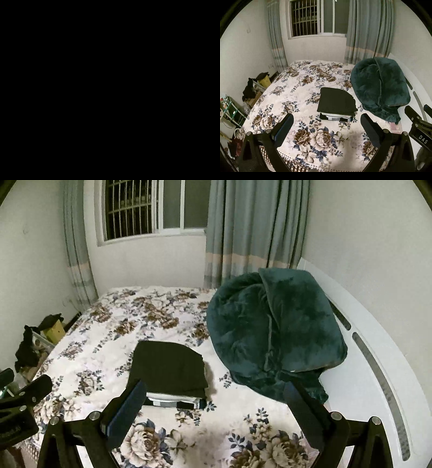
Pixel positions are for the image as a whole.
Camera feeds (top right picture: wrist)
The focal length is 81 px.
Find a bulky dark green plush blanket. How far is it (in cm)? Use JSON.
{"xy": [380, 86], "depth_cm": 76.7}
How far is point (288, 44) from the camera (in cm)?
159.6
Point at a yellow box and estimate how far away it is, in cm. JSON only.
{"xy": [265, 80], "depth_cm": 141.4}
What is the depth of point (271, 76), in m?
1.841
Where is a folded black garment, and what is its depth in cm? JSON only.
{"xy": [336, 101], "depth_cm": 66.6}
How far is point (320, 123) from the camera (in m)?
0.674
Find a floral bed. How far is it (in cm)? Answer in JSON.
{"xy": [302, 100], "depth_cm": 84.3}
